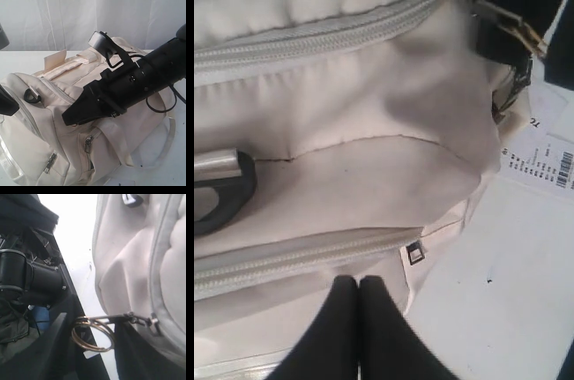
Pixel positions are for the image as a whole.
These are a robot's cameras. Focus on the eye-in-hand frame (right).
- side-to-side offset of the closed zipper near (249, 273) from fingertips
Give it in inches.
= left by 1.7
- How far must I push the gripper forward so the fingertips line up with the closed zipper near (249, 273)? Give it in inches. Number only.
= 2.0
